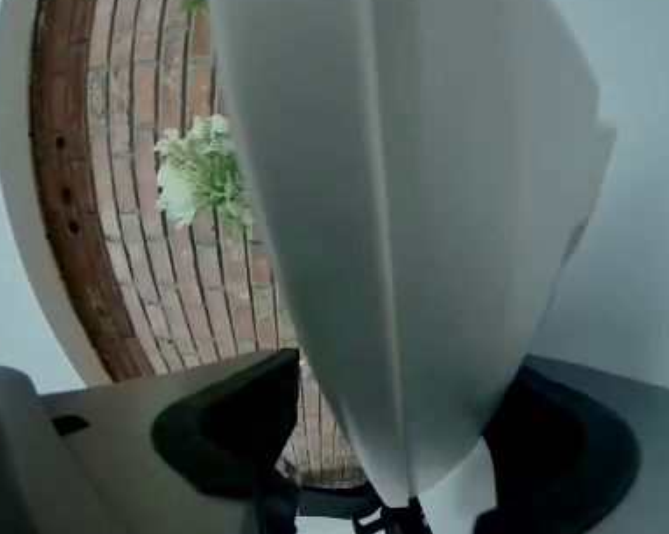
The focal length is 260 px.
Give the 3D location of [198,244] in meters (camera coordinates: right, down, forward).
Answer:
(-0.306, -0.044, 0.583)

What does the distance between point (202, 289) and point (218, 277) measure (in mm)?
58

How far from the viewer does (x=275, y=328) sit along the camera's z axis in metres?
0.733

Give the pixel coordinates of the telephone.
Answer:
[394,161]

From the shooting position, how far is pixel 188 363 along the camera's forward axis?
0.776 meters

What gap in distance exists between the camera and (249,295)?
0.667m

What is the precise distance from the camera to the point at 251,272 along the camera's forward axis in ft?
2.077

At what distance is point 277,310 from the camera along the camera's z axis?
0.702m

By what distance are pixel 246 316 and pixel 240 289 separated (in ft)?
0.278

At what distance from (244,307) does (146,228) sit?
29.6 centimetres

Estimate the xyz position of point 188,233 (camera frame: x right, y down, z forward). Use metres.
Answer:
(-0.325, -0.065, 0.566)

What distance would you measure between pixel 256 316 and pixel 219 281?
0.441 ft

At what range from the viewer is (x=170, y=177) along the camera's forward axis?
32.8 centimetres

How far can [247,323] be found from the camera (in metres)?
0.714

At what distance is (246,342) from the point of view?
75.1 cm
